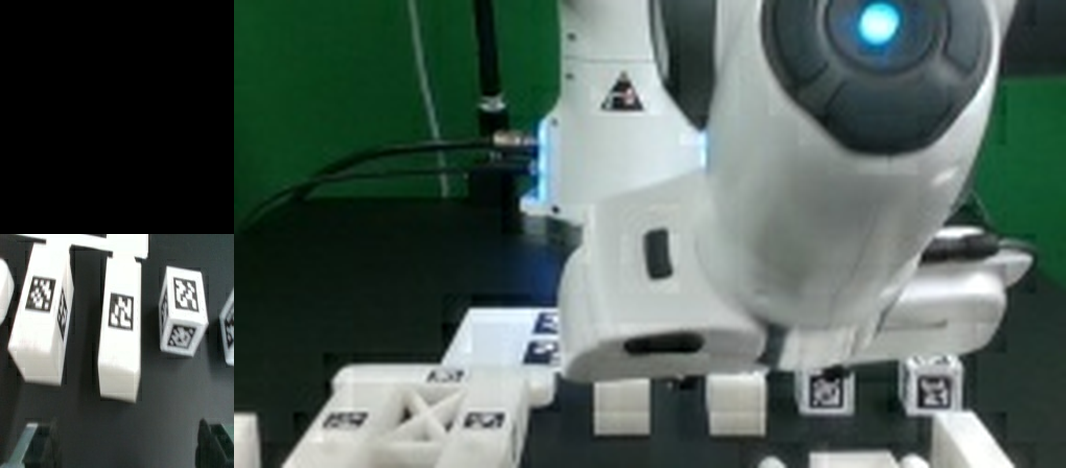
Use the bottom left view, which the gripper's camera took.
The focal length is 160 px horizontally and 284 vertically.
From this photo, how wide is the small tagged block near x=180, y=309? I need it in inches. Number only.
1.6
